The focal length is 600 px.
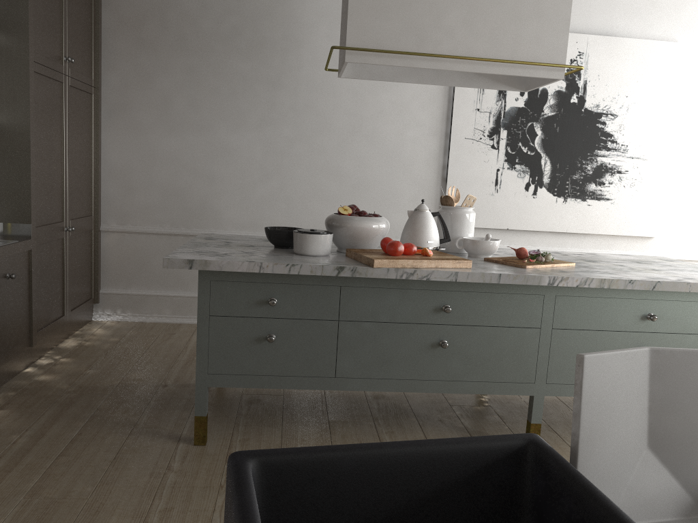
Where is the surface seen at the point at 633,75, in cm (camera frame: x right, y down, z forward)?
(191, -125, 406)

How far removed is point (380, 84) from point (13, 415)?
9.25 ft

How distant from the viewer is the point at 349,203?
160 inches

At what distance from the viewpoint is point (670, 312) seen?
2.36m

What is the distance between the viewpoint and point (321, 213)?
13.3 ft

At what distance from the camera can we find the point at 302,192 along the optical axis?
402cm

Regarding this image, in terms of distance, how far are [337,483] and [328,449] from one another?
0.06 metres

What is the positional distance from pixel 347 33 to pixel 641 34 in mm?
2675

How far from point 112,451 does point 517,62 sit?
2126 millimetres

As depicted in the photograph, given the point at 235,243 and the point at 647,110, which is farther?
the point at 647,110

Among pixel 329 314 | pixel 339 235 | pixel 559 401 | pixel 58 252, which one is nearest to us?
pixel 329 314

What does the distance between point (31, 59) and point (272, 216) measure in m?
1.68

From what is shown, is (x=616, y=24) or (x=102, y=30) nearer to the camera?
(x=102, y=30)

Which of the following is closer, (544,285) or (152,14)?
(544,285)

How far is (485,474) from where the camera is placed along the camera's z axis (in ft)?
3.49

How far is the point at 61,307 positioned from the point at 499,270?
2458 millimetres

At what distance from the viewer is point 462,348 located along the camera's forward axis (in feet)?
7.58

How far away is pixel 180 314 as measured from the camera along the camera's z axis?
159 inches

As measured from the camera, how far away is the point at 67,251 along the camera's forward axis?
3.43 meters

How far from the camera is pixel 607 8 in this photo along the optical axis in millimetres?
4020

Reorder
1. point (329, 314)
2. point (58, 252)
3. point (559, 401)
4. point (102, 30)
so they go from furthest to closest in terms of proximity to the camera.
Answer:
point (102, 30) → point (58, 252) → point (559, 401) → point (329, 314)

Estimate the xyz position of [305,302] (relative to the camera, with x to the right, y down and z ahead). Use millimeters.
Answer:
(-160, 152, 2229)

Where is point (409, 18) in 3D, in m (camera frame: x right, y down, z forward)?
(0.24, -0.96, 2.38)
